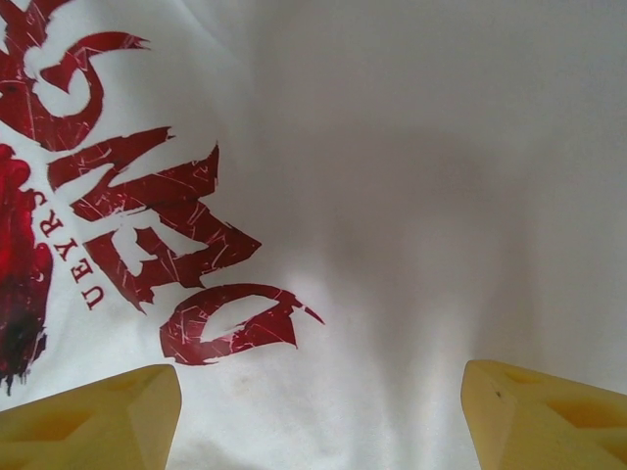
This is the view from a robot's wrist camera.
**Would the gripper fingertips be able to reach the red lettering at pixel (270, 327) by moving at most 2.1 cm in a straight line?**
No

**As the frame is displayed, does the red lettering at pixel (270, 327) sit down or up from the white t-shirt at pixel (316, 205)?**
down

